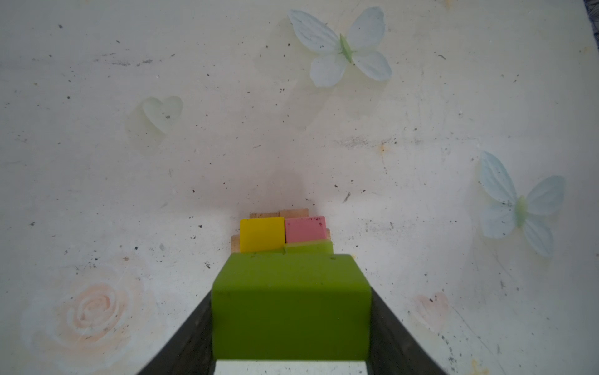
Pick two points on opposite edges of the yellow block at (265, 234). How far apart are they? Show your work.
True size ≈ 2.9 cm
Edge pixels: (240, 236), (285, 233)
Apparent size = sqrt((285 - 240)^2 + (236 - 233)^2) = 45 px
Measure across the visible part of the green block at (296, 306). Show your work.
True size ≈ 6.1 cm
Edge pixels: (211, 306), (370, 306)
Apparent size = 370 - 211 = 159 px
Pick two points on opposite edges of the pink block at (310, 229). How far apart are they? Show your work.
True size ≈ 2.8 cm
Edge pixels: (285, 231), (326, 228)
Apparent size = sqrt((326 - 285)^2 + (231 - 228)^2) = 41 px
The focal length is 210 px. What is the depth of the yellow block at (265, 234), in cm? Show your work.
Distance = focal length * true size / apparent size = 210 * 2.9 / 45 = 13.5 cm
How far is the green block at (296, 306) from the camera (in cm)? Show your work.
Distance = focal length * true size / apparent size = 210 * 6.1 / 159 = 8.1 cm
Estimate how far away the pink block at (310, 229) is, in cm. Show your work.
Distance = focal length * true size / apparent size = 210 * 2.8 / 41 = 14.3 cm
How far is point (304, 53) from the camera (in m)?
0.213
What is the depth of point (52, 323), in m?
0.157
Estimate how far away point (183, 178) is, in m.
0.182
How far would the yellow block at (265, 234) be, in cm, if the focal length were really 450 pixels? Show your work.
Distance = focal length * true size / apparent size = 450 * 2.9 / 45 = 29.0 cm
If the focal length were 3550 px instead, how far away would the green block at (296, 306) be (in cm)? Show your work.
Distance = focal length * true size / apparent size = 3550 * 6.1 / 159 = 136.2 cm
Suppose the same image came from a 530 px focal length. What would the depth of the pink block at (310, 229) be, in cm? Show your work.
Distance = focal length * true size / apparent size = 530 * 2.8 / 41 = 36.2 cm
